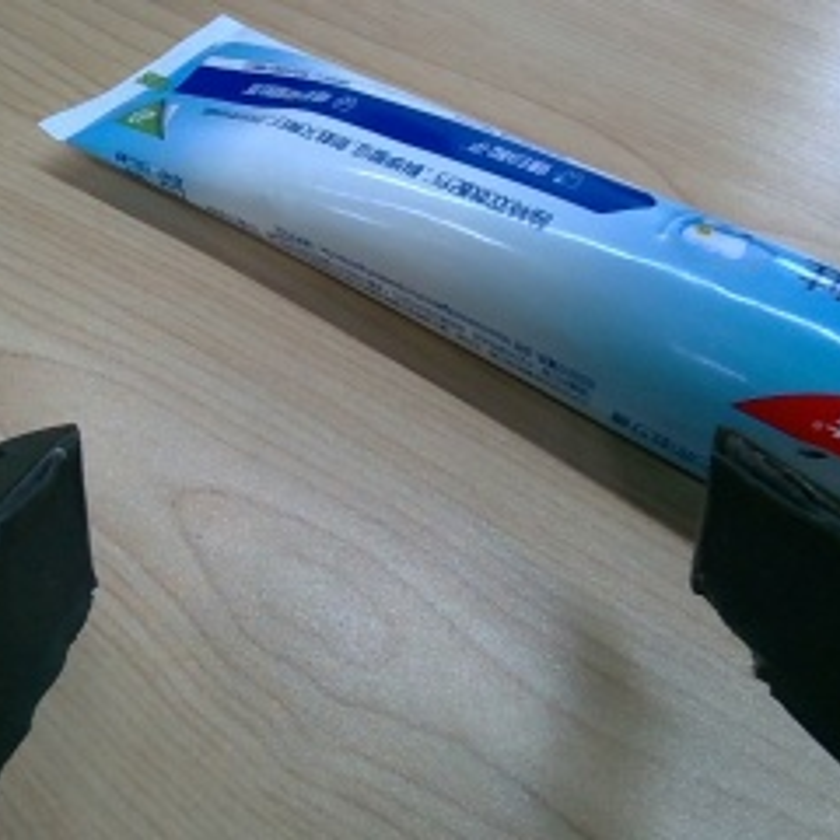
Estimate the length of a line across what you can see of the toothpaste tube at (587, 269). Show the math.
Actual span ≈ 3.5 cm
Edges: (541, 385), (622, 184)
Span in the image = sqrt((622 - 541)^2 + (385 - 184)^2) = 217 px
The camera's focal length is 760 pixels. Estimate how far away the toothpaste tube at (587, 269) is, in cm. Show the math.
Distance from the camera = focal length * actual span / span in the image = 760 * 3.5 / 217 = 12.3 cm
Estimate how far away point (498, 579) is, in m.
0.124
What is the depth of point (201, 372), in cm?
14.5
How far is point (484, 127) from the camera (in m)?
0.141
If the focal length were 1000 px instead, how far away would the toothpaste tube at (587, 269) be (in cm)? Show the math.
Distance from the camera = focal length * actual span / span in the image = 1000 * 3.5 / 217 = 16.1 cm
